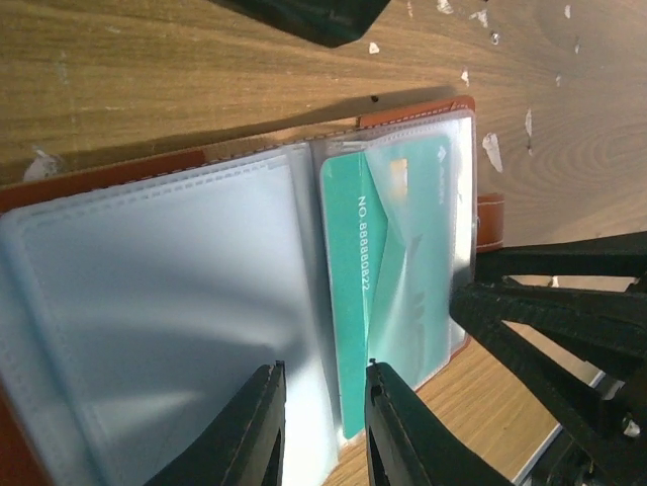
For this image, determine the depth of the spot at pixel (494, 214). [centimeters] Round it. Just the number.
16
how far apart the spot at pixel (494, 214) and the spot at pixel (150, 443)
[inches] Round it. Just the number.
5
